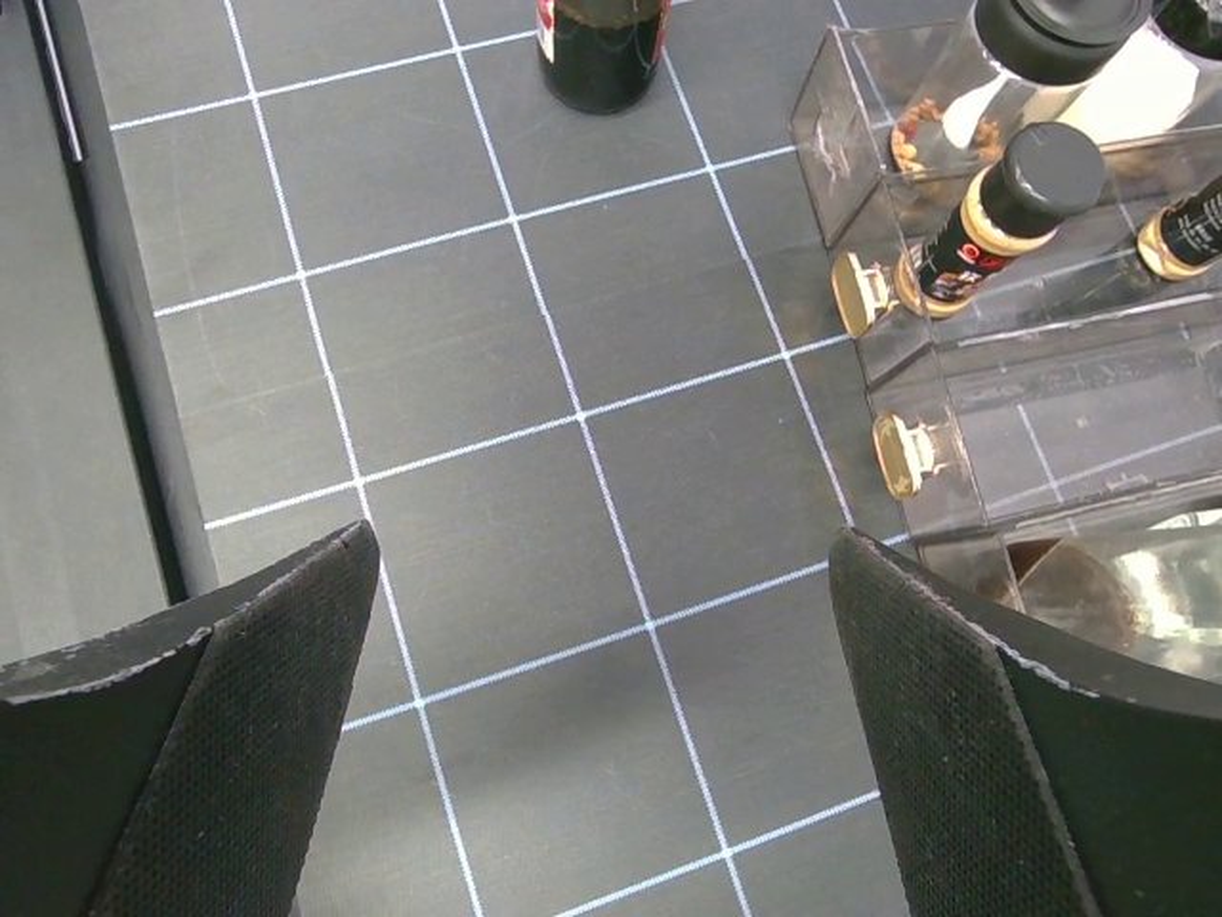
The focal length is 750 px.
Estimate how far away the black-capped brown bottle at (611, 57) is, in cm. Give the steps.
True size ~ 6.0 cm
Edges: (539, 57), (659, 57)
Size in pixels = 659 - 539 = 120 px
Distance from the camera = focal length * true size / size in pixels = 750 * 6.0 / 120 = 37.5 cm
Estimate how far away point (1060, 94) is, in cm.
32.1
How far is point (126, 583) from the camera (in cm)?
32.7
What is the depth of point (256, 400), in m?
0.352
